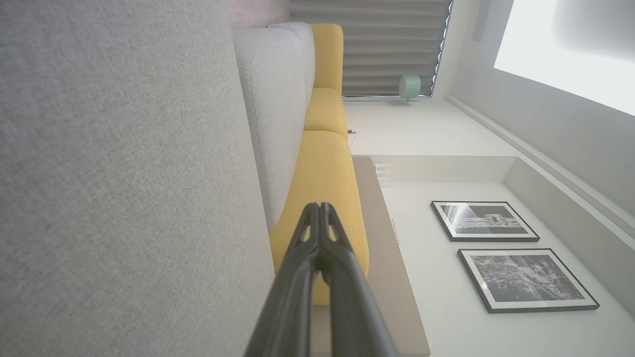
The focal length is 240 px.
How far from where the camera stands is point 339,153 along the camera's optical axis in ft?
4.739

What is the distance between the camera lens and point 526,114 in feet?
7.427

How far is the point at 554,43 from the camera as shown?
75.22 inches

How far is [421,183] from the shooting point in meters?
2.201

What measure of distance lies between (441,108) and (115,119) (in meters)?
3.810

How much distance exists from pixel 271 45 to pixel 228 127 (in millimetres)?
540

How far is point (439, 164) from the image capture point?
2155 millimetres

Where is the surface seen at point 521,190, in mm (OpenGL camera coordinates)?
(1639, -10, -1901)

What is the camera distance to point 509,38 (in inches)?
94.34

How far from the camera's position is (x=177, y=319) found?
0.205 meters

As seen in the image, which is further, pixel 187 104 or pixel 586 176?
pixel 586 176

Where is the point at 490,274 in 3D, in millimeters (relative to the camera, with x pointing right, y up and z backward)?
(962, -477, -1323)

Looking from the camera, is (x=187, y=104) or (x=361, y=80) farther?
(x=361, y=80)

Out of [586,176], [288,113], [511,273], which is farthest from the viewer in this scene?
[586,176]

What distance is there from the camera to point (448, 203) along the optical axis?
190.8cm

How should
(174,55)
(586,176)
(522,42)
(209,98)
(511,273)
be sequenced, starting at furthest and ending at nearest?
(522,42) → (586,176) → (511,273) → (209,98) → (174,55)

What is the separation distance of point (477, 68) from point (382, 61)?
48.34 inches

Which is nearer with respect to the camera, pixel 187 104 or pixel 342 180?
pixel 187 104

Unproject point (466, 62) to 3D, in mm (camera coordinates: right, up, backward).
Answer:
(2004, 1721, -3202)

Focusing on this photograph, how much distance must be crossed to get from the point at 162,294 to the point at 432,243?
5.497 ft

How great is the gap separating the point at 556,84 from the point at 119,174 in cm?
288.4

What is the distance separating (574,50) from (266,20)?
241.0cm

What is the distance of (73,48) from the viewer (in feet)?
0.380
